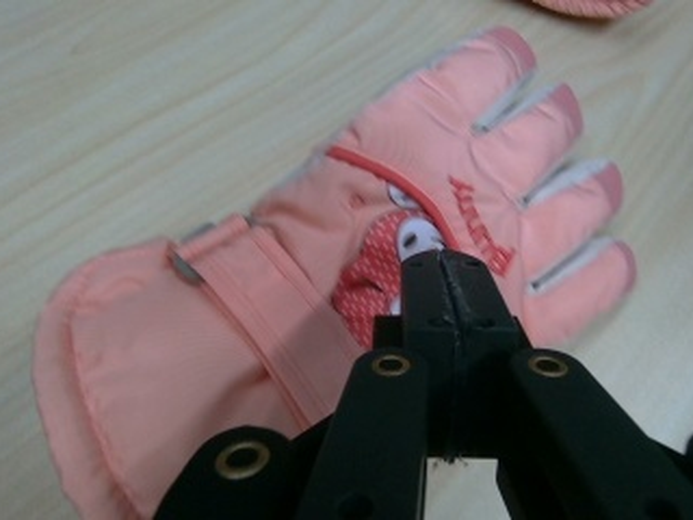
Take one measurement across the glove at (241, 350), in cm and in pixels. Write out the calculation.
Actual size ≈ 16.5 cm
Opposite edges: (55, 461), (555, 165)
Apparent size = √((555 − 55)² + (461 − 165)²) = 581 px
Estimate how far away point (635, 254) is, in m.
0.195
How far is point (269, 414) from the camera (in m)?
0.112
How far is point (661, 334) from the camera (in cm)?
18.2
